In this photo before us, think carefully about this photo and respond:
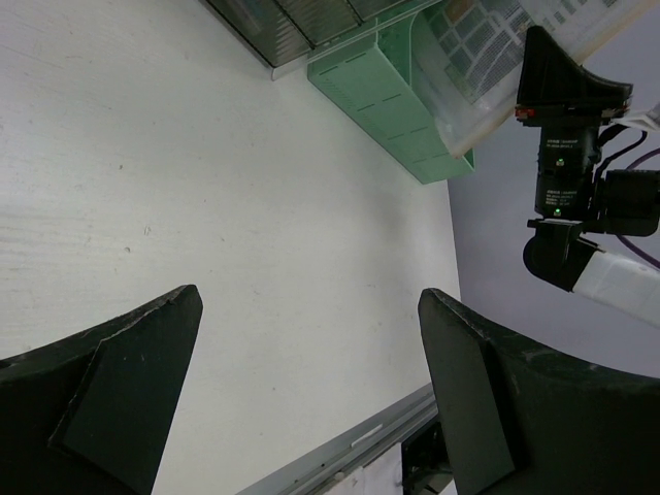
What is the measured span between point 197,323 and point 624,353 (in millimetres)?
805

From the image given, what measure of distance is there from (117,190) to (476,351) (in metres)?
0.250

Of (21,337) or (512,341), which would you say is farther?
(21,337)

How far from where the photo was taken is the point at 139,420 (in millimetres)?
103

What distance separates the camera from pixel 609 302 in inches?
17.22

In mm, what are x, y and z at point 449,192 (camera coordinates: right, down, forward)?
(273, -127, 870)

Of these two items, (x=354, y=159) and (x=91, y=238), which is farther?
(x=354, y=159)

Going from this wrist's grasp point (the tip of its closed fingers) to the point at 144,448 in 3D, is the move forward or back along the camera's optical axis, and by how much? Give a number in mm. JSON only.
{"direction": "back", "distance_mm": 43}

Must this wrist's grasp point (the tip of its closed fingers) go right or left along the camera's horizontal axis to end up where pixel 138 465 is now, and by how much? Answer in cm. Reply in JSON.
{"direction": "left", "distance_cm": 4.2}

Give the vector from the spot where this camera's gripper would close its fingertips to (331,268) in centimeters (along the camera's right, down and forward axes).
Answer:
(1.6, 0.2, 30.1)

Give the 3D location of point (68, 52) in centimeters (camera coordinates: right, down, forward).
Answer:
(-15.8, -12.4, 25.0)

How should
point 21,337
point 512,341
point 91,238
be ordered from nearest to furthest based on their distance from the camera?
1. point 512,341
2. point 21,337
3. point 91,238

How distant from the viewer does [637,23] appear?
2.279 feet

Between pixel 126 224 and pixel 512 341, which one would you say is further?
pixel 126 224

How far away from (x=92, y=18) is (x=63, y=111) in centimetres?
7.3

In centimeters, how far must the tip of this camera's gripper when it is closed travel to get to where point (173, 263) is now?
17.6

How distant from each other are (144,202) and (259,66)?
19.6 centimetres

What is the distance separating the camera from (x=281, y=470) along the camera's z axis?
13.91 inches

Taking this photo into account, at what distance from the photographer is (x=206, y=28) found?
34.5 centimetres

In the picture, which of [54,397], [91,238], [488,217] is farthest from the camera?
[488,217]

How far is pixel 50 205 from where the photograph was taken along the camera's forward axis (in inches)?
9.11

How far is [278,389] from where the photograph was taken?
0.363m

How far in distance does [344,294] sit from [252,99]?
230mm

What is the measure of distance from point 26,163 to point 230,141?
0.526 ft

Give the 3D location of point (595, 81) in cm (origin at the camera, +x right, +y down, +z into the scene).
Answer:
(27.5, -17.0, 40.2)

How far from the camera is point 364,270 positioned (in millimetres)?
508

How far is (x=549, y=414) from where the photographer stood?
64 mm
